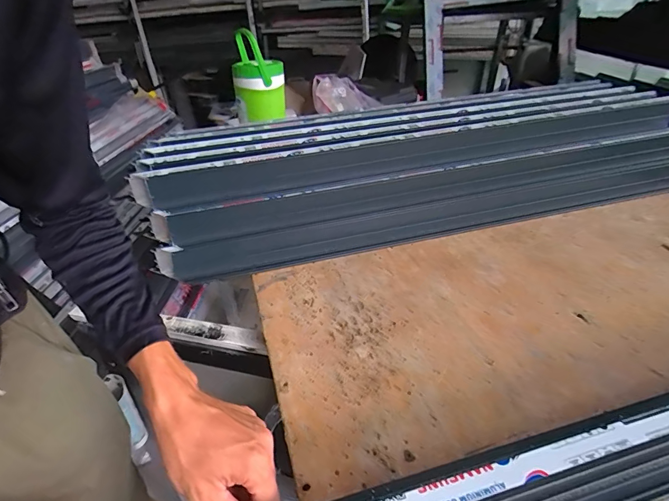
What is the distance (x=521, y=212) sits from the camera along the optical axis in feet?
2.521

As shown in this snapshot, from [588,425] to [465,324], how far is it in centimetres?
18.8

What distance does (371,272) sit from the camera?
24.86 inches

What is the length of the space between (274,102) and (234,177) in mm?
526

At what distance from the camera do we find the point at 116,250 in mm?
362

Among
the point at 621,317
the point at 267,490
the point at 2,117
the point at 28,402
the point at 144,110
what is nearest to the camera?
the point at 2,117

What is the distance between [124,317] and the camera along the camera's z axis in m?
0.331

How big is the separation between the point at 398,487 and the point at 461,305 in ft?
0.987

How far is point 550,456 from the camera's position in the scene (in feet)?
1.072

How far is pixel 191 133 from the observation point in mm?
724

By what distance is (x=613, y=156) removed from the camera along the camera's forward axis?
792 millimetres

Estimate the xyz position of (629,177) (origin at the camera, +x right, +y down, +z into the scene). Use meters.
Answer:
(0.564, -0.141, 0.807)

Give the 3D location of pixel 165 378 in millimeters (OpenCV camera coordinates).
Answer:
(-146, 111, 316)

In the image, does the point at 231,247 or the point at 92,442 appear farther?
the point at 231,247

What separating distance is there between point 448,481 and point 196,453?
198 mm

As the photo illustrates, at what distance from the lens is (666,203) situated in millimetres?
788

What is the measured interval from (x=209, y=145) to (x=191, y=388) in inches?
18.93

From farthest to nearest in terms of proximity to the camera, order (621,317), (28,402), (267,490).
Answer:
(621,317) > (28,402) > (267,490)

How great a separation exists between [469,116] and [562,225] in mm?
263

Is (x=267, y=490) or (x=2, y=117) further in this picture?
(x=267, y=490)

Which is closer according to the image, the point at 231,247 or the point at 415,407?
the point at 415,407

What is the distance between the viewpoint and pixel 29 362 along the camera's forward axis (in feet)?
1.363

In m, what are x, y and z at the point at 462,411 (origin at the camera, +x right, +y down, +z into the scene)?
(0.133, 0.171, 0.425)
